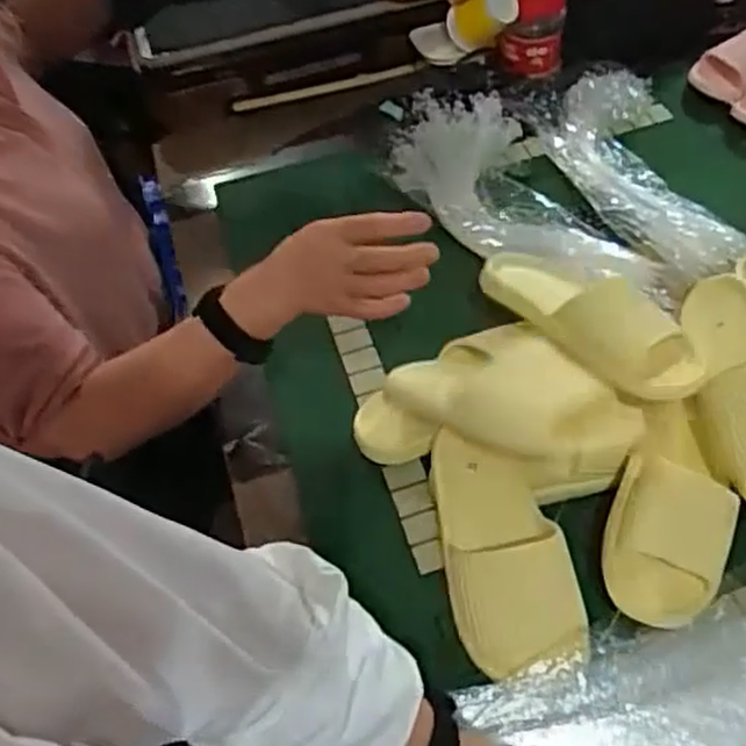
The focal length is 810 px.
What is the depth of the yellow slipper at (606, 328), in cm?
77.3
